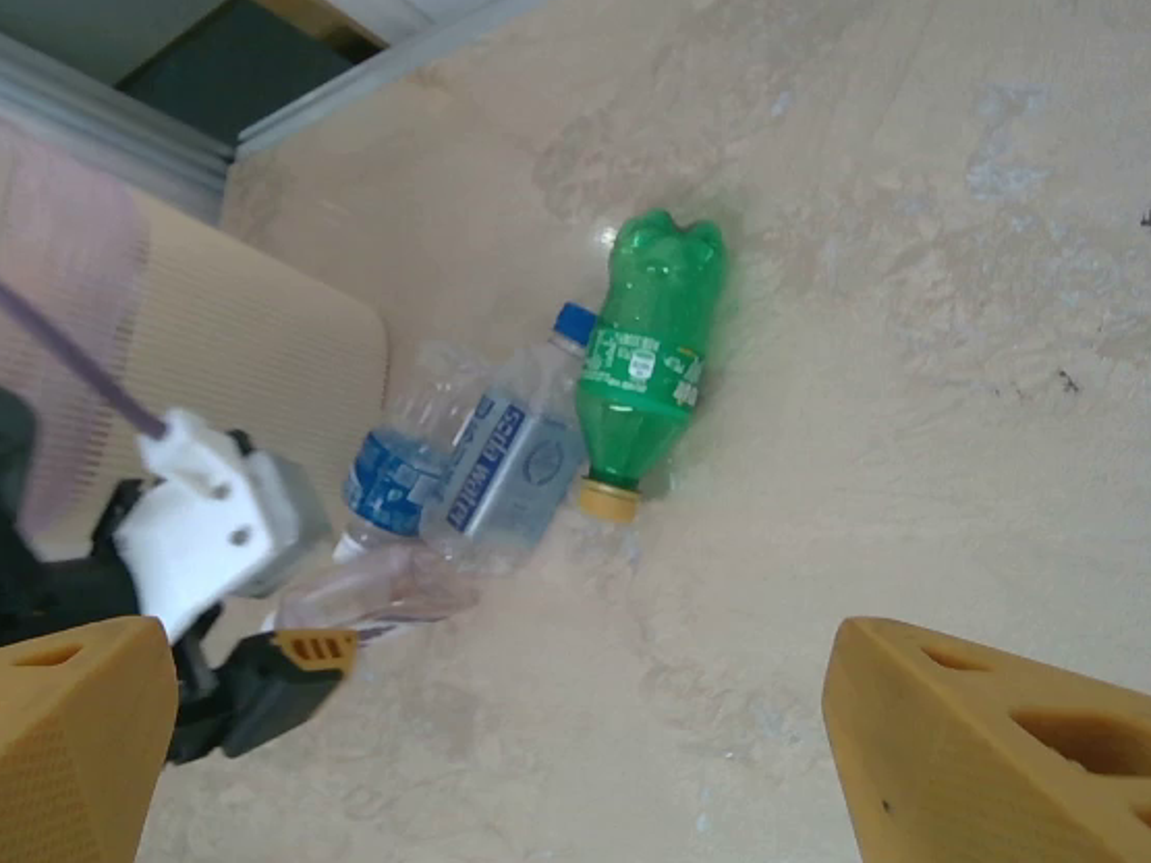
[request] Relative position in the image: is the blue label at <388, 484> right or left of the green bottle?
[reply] left
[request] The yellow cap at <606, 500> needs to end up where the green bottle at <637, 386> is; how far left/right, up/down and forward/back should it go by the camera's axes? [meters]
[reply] right: 0.014 m; up: 0.057 m; back: 0.009 m
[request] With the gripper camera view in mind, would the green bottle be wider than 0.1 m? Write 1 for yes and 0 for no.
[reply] 0
